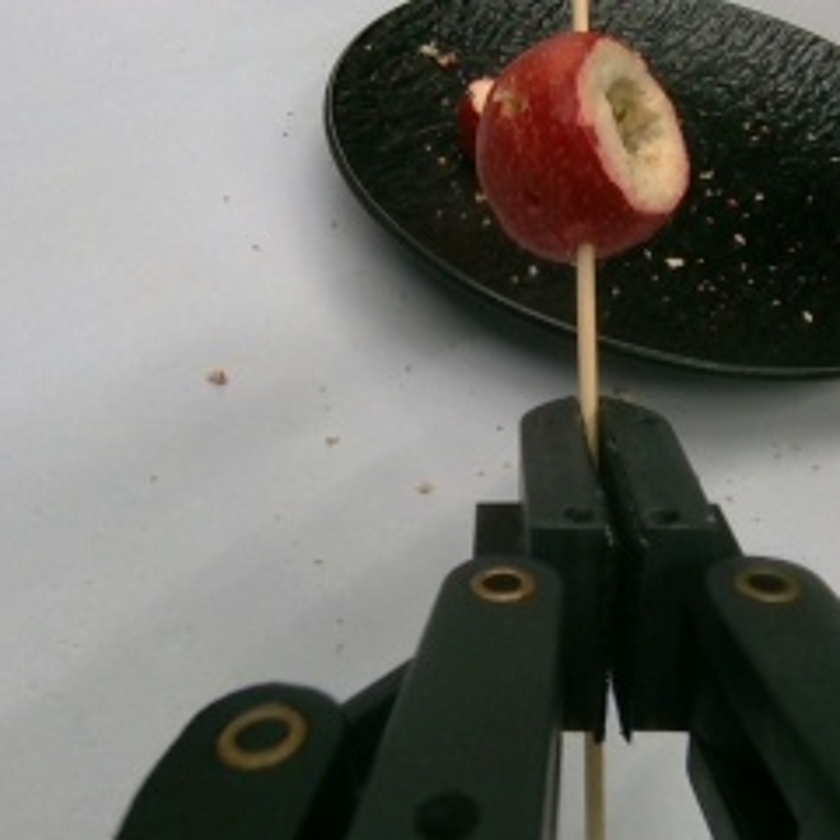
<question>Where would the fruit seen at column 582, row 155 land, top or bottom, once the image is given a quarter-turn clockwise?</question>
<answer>Bottom</answer>
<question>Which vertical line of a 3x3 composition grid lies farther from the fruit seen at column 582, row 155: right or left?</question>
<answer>Left</answer>
